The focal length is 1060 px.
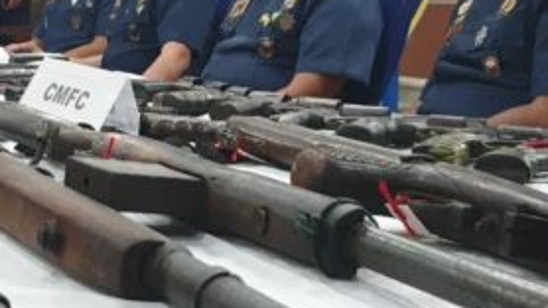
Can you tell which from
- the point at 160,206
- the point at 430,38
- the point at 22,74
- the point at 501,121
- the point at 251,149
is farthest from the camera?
the point at 430,38

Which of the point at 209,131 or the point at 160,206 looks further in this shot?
the point at 209,131

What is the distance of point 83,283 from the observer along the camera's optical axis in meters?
0.92

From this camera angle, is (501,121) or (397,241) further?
(501,121)

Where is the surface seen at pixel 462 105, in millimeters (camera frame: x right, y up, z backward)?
(446, 116, -2560)

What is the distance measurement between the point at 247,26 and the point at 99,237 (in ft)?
8.03

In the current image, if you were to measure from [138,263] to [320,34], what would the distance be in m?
2.08

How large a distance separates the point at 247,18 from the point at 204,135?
1784 millimetres

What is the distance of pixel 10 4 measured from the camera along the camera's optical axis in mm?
7909

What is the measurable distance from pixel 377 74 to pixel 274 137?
1.63 meters

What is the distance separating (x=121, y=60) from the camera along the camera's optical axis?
4.07m

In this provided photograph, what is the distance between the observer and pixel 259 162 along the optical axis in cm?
158

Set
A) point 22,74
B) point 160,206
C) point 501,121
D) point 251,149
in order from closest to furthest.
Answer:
1. point 160,206
2. point 251,149
3. point 501,121
4. point 22,74

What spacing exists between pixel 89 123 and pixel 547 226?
707mm

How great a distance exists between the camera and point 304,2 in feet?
9.99

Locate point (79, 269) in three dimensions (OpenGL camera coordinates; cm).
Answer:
(-17, -10, -91)

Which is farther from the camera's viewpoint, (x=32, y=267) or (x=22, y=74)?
(x=22, y=74)

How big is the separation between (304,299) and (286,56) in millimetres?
2246

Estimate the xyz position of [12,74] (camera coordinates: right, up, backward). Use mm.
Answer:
(-689, 210, -2738)

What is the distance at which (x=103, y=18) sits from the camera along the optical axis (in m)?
4.63

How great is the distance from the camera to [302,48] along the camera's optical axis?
2.93 m

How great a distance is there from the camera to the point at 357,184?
1.14 metres

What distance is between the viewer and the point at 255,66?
10.3 feet
